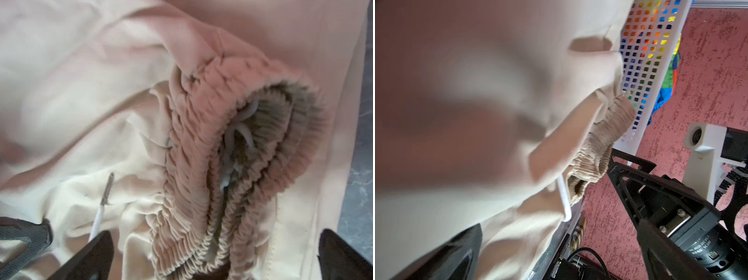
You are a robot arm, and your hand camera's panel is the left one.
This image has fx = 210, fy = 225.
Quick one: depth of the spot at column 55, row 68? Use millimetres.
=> 152 millimetres or so.
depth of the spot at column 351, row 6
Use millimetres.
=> Roughly 118 millimetres.
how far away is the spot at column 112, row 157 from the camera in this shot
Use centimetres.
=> It's 15.9 centimetres away.
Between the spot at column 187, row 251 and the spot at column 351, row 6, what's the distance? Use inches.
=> 6.9 inches
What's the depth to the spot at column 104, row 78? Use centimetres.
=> I'd say 14.0 centimetres.
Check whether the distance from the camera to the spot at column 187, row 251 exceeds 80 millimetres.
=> yes
